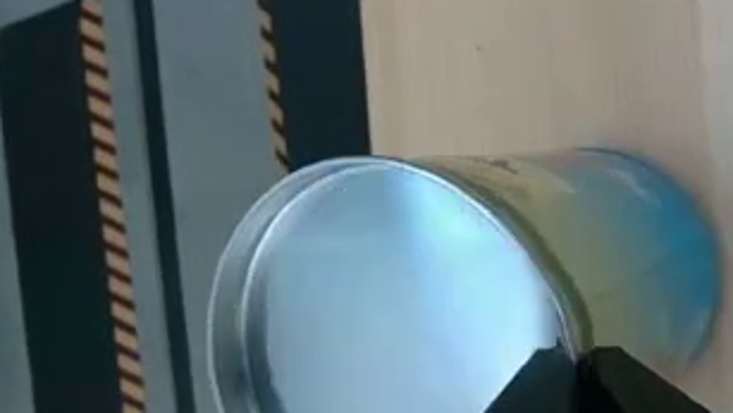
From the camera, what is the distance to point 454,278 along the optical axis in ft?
0.392

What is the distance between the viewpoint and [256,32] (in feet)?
5.498

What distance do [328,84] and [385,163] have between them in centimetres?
144.6

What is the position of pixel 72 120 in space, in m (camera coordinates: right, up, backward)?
(-0.716, 0.210, -2.099)

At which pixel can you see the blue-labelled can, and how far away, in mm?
[392,373], 128 mm

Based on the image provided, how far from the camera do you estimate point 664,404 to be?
0.261 ft

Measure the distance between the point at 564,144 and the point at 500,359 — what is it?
0.342 feet

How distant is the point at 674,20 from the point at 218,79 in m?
1.626

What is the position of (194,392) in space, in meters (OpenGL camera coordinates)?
(-0.384, -0.429, -1.845)

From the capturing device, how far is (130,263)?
1977 millimetres

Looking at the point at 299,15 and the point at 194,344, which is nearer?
the point at 299,15

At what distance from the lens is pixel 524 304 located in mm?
111

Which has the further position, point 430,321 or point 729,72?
point 729,72

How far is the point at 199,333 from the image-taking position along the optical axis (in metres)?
1.824

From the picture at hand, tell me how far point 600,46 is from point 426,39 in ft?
0.184

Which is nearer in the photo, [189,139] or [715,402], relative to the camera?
[715,402]

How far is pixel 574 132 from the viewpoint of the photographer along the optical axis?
205 mm

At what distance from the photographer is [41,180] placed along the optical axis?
219.5cm
